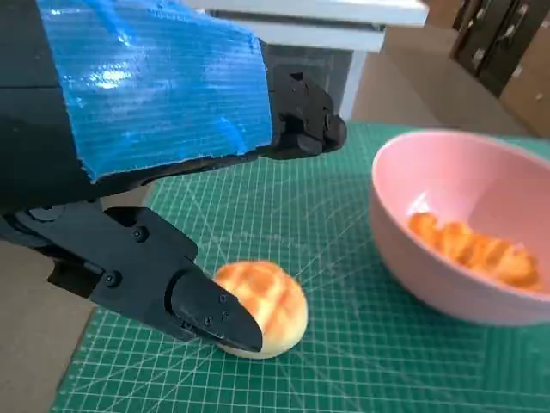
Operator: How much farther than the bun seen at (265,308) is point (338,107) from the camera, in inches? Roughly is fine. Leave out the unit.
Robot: 45
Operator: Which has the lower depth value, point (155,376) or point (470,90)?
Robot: point (155,376)
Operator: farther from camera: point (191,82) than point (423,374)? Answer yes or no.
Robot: No.
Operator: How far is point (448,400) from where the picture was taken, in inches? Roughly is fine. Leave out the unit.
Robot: 9
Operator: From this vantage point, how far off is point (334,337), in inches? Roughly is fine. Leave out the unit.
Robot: 10
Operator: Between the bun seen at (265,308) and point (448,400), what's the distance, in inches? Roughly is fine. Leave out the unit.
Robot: 6
